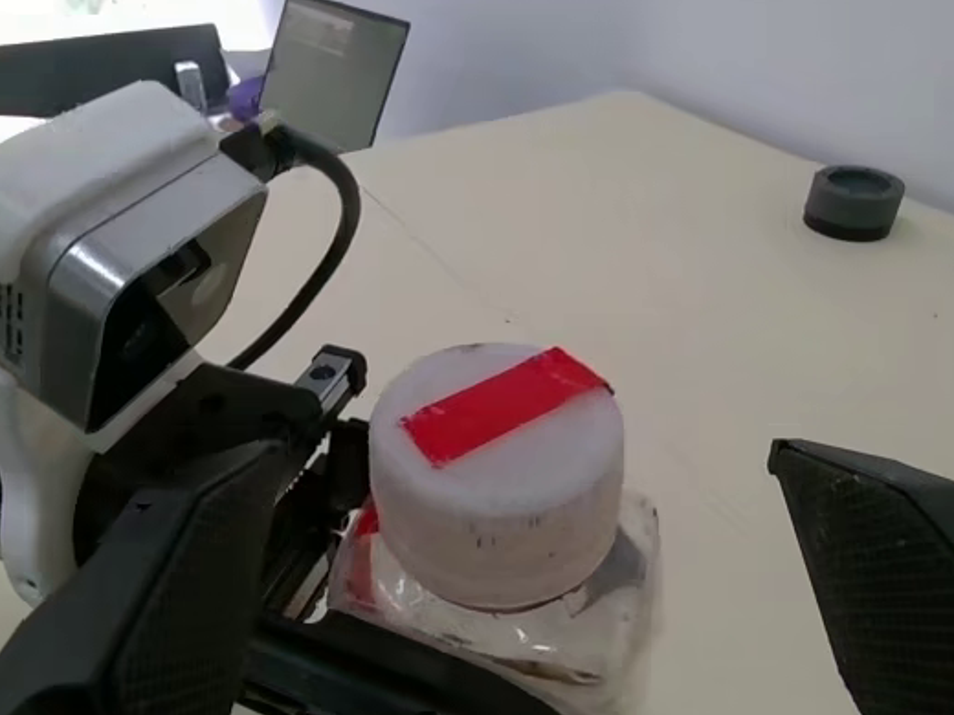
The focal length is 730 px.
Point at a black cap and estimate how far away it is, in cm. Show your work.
Pixel: (854, 202)
Endpoints: (812, 189), (894, 216)
Apparent size = √((894 − 812)² + (216 − 189)²) = 86 px
Physical size ≈ 6.1 cm
Distance from the camera = focal length × physical size / apparent size = 730 × 6.1 / 86 = 51.8 cm
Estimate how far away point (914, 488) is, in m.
0.075
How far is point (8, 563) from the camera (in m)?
0.155
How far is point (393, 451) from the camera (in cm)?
10.5
